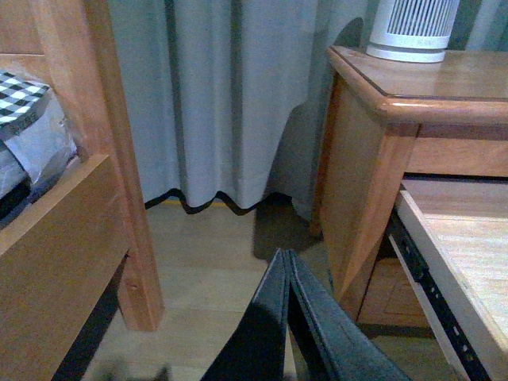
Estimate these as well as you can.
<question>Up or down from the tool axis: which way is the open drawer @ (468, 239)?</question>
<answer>down</answer>
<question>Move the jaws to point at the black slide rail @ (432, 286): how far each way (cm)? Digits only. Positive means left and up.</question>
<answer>(-15.9, -15.2)</answer>
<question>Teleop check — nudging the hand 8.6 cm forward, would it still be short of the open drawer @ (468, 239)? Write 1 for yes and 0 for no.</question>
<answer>1</answer>
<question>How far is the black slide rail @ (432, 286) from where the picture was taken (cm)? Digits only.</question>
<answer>29.4</answer>
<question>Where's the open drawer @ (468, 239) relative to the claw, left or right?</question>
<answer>right</answer>
